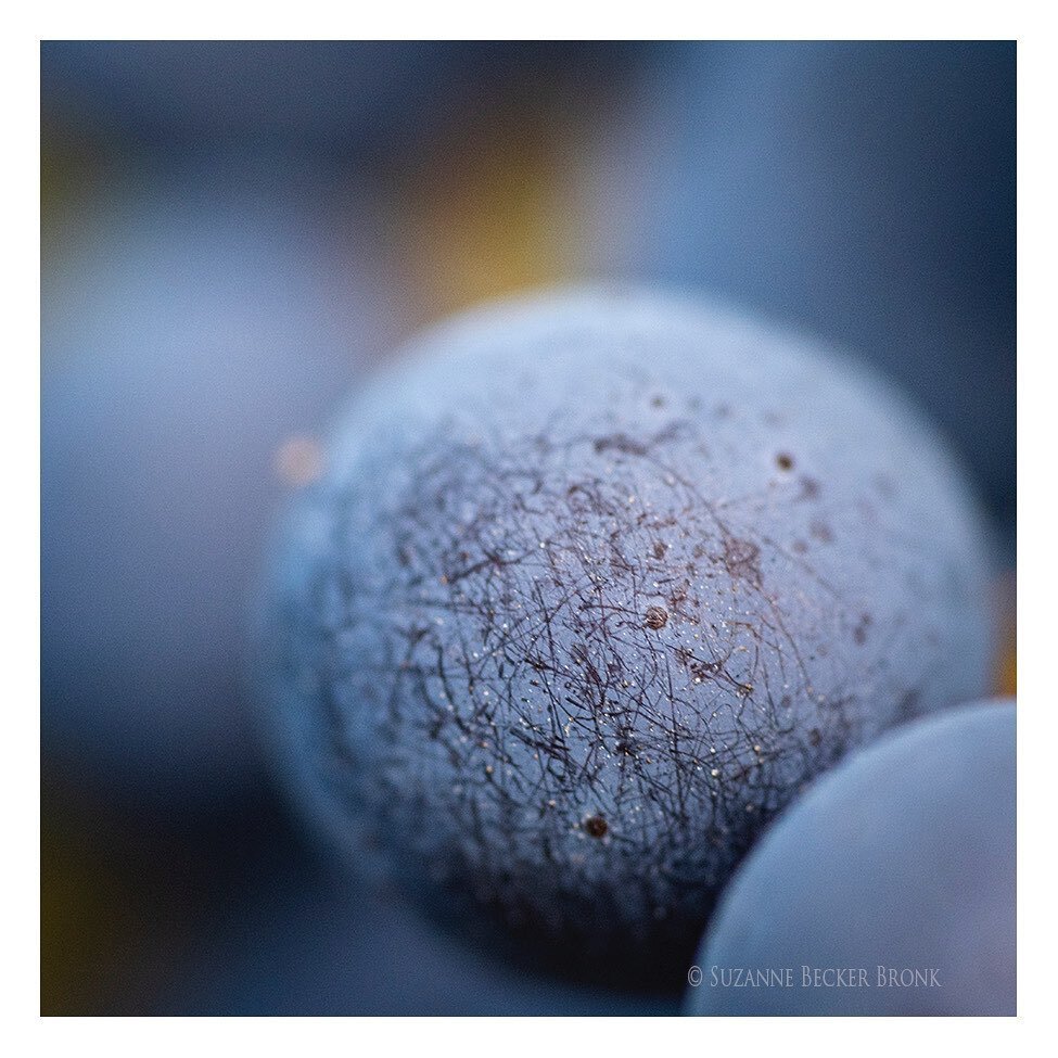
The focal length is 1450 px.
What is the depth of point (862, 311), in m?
0.039
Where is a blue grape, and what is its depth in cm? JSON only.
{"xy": [608, 611], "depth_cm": 2.9}
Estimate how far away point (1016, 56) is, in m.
0.035
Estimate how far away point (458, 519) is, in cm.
3.0
